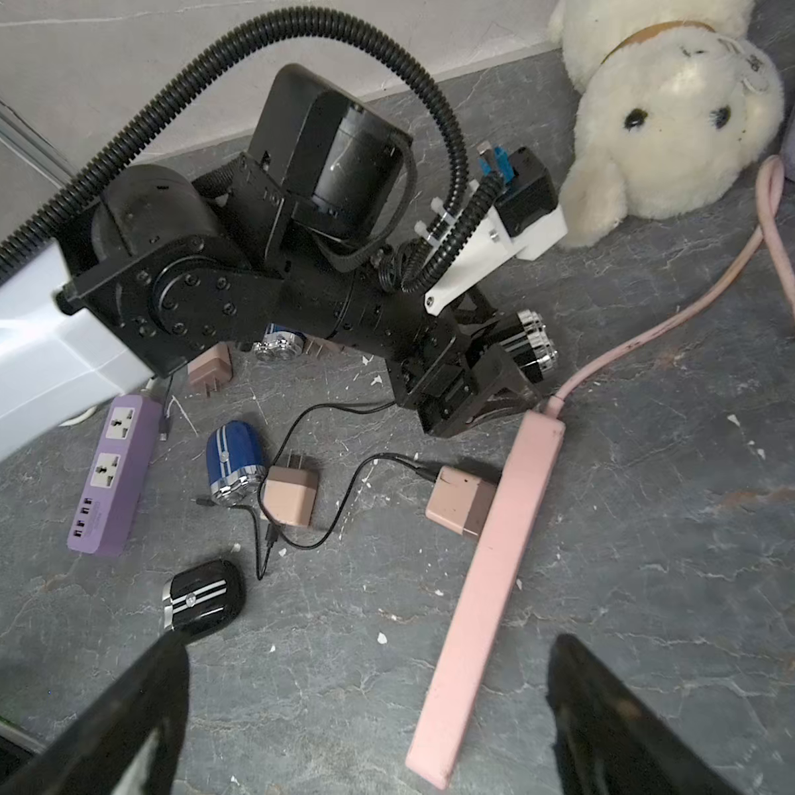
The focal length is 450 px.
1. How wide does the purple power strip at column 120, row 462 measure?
2 inches
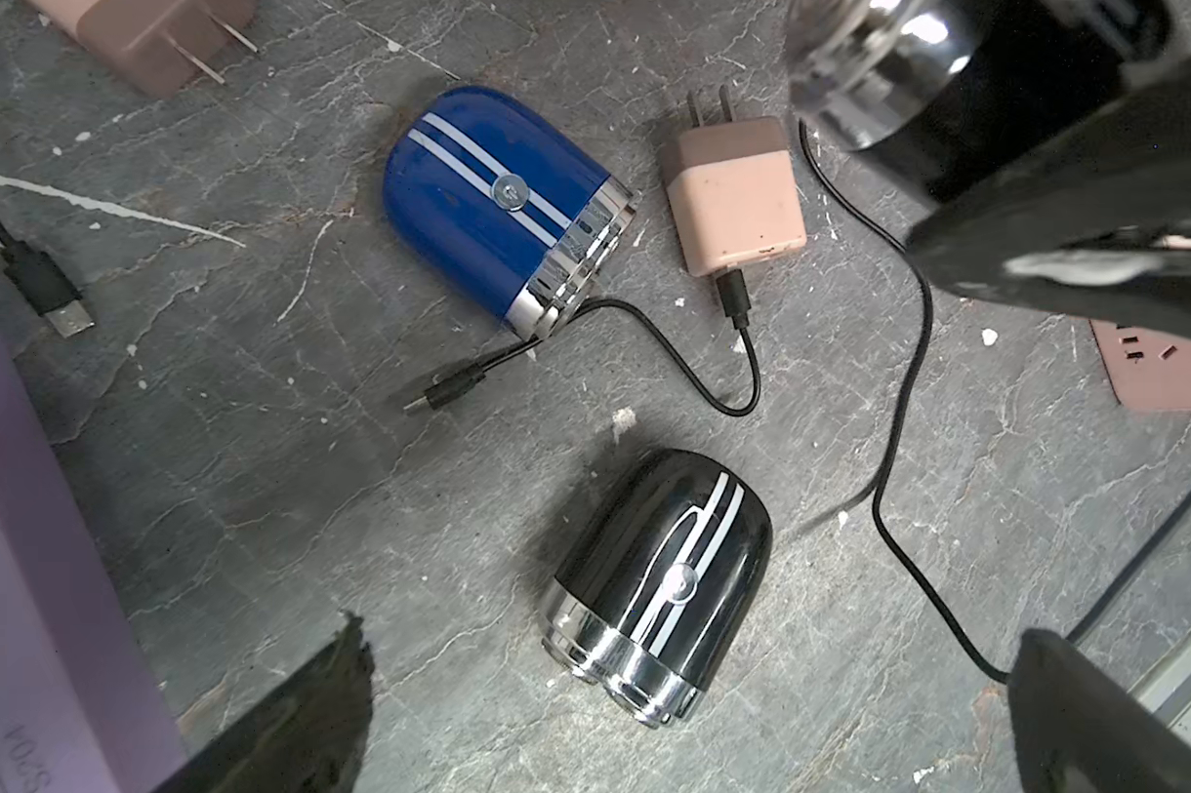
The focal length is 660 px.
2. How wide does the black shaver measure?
2 inches
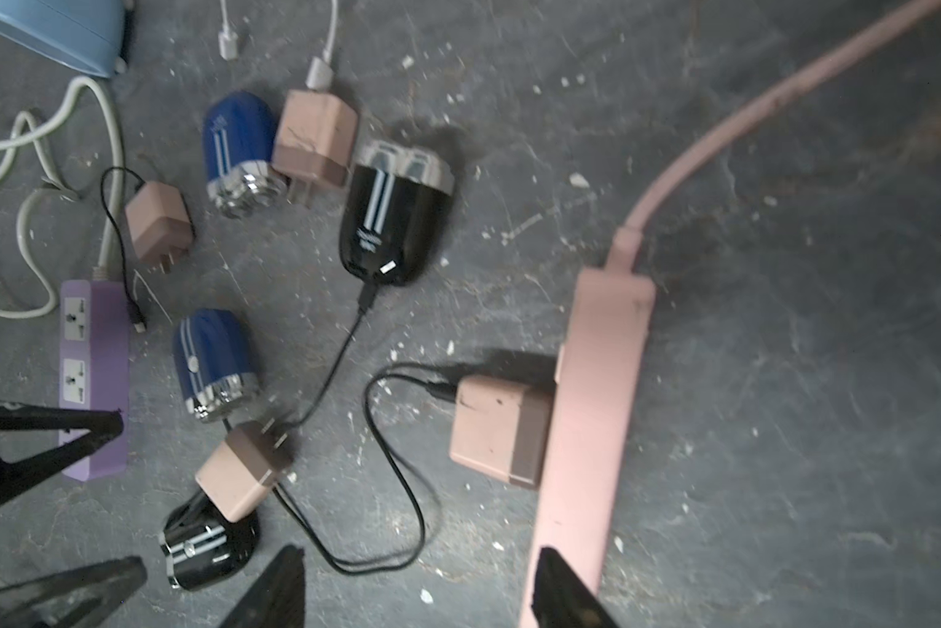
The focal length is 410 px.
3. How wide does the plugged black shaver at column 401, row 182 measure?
2 inches
